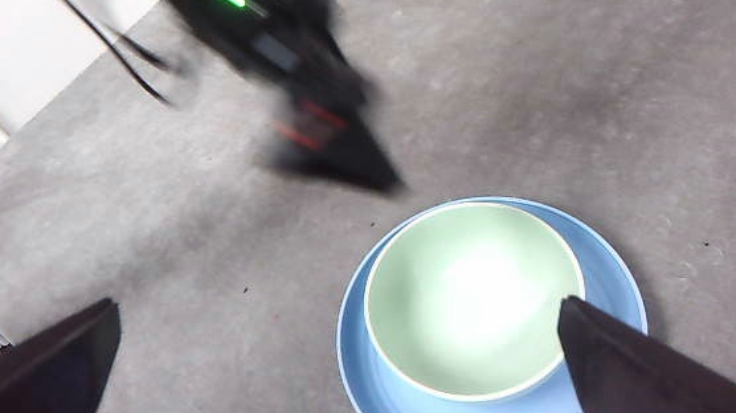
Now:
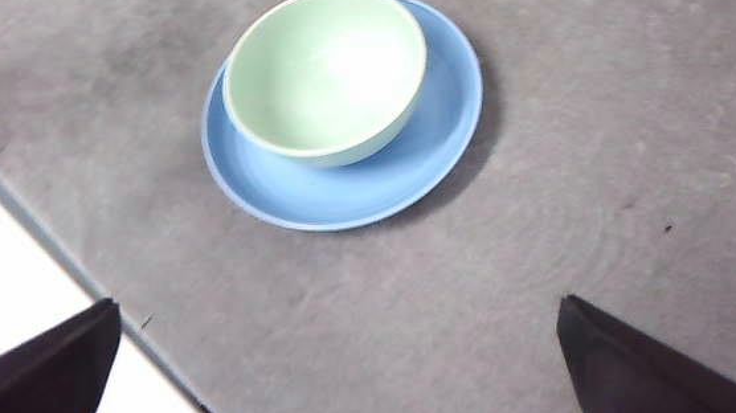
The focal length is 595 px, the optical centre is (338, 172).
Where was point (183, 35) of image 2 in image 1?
[197, 215]
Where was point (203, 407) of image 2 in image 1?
out of view
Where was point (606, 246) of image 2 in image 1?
hidden
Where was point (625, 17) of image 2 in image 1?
[576, 151]
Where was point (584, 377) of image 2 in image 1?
on the gripper
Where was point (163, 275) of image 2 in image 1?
out of view
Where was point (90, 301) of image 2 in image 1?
out of view
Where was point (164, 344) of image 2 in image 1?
out of view
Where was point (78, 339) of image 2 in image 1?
on the gripper
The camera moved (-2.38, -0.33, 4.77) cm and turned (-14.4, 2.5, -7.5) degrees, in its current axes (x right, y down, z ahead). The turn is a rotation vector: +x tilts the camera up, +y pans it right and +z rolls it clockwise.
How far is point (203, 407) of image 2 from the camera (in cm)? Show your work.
In image 1: out of view, so can't triangulate
Estimated depth ≈ 36.9 cm
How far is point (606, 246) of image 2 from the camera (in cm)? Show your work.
In image 1: hidden, so can't triangulate
Estimated depth ≈ 35.0 cm
